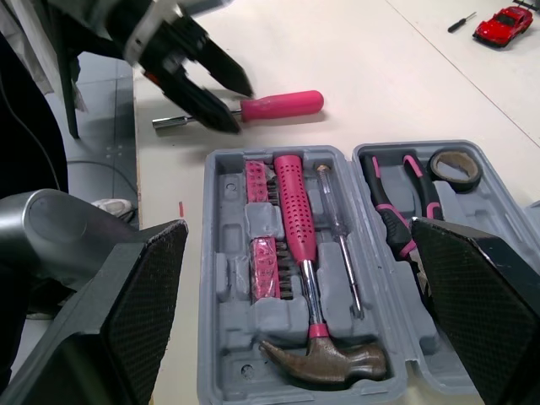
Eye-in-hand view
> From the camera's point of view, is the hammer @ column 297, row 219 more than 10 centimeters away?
Yes
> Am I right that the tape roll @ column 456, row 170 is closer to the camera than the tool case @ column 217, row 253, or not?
No
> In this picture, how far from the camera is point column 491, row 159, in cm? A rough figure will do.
31 centimeters
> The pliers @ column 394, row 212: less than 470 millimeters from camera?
Yes
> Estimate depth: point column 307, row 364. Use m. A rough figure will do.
0.19 meters
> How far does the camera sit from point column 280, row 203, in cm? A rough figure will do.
27 centimeters
